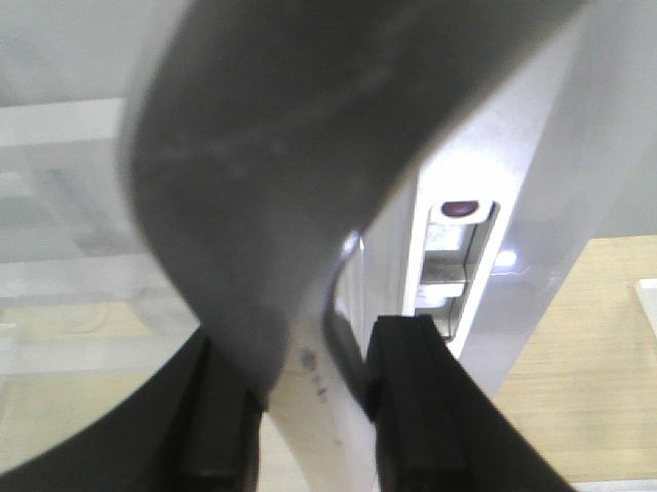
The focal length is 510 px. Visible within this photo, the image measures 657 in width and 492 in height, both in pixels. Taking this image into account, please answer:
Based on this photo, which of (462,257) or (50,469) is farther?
(462,257)

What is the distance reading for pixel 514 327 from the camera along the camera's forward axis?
0.699 feet

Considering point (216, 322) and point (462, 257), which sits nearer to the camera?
point (216, 322)

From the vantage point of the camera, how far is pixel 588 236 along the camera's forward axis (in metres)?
0.171

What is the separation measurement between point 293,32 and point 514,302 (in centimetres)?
14.6

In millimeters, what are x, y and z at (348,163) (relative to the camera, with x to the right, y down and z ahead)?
(6, -14, 110)

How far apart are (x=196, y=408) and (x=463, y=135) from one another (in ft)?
0.301

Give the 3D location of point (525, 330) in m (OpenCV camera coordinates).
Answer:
(0.088, 0.045, 0.218)

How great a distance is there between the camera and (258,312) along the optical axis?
0.273ft

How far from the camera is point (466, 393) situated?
8.5 centimetres

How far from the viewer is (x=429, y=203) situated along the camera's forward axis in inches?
5.96

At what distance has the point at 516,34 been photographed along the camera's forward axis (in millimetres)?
122

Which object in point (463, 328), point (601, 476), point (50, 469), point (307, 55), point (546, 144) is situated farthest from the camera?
point (601, 476)

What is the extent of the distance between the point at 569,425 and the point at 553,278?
3.115 feet

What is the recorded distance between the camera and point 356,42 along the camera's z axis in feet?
0.301

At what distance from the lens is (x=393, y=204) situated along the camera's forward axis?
161 millimetres

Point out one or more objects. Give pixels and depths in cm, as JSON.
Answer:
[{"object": "handle", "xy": [319, 380], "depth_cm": 9.5}]

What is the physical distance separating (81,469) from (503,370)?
0.215 meters
